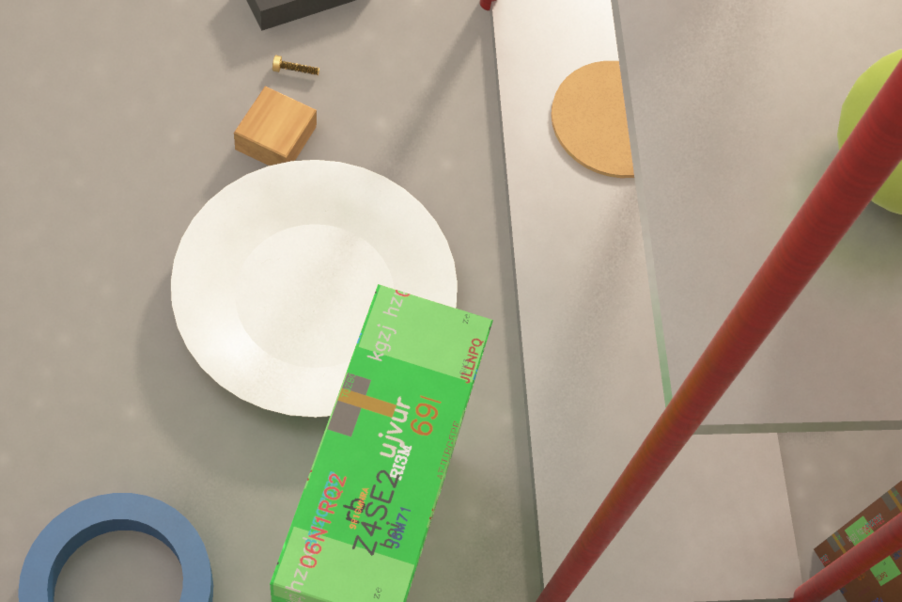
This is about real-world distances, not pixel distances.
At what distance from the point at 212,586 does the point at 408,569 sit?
0.23 m

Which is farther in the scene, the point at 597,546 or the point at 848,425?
the point at 597,546

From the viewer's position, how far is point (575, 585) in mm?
735

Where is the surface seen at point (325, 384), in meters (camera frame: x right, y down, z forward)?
(-0.079, 0.052, 0.860)

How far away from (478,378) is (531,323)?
0.05 metres

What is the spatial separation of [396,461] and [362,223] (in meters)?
0.31

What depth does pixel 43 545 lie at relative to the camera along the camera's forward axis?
786 mm

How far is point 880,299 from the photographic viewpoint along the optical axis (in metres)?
0.56

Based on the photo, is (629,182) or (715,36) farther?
(629,182)

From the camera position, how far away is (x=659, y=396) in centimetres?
87.8

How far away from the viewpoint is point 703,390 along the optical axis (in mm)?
480

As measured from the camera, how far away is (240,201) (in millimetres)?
902

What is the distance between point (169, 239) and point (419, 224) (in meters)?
0.17

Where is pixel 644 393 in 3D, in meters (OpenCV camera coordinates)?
(0.124, 0.059, 0.878)

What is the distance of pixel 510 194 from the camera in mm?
931

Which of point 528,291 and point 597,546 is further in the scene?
point 528,291

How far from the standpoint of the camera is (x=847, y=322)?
556 millimetres

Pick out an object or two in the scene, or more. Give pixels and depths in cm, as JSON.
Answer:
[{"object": "block", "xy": [274, 128], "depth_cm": 92.1}]
